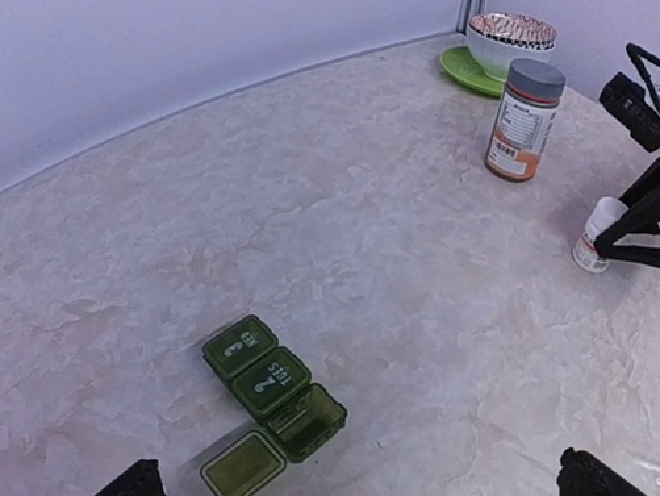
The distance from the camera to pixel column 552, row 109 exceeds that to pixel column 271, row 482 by 127 millimeters.
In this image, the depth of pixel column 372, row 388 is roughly 272 millimeters.
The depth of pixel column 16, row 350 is 279 millimeters.
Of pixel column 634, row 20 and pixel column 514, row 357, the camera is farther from pixel column 634, row 20.
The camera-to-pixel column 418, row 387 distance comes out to 273 millimeters.
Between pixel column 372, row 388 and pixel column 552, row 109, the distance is 278 millimeters.
